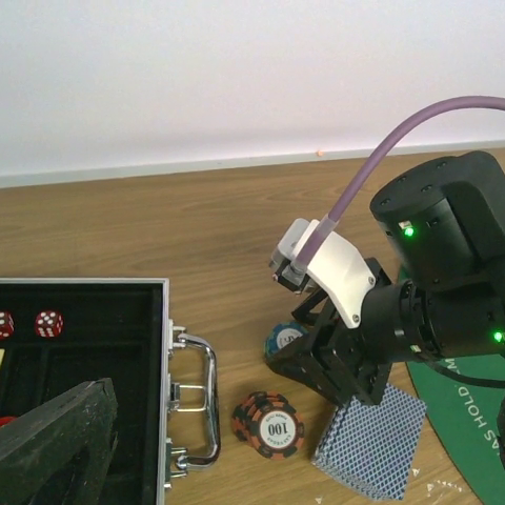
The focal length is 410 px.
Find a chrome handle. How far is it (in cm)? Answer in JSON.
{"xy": [187, 462], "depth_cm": 28.6}
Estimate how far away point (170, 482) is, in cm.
29.6
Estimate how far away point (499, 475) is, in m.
0.353
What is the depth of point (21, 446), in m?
0.065
